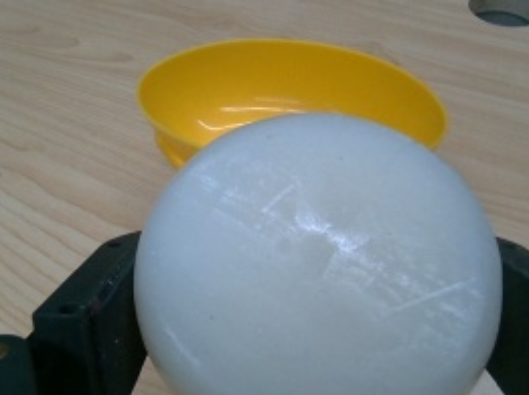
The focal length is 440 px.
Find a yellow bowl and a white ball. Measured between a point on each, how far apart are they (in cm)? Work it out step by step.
Yellow bowl: at (230, 84), depth ≈ 20.9 cm
White ball: at (319, 276), depth ≈ 7.0 cm
Gap across the image ≈ 8.5 cm
Depth gap = 20.9 - 7.0 = 13.9 cm
Distance = sqrt(gap across the image^2 + depth gap^2) = sqrt(8.5^2 + 13.9^2) = 16.3 cm
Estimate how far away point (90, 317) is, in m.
0.068
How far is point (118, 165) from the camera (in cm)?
24.1
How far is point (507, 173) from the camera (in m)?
0.217
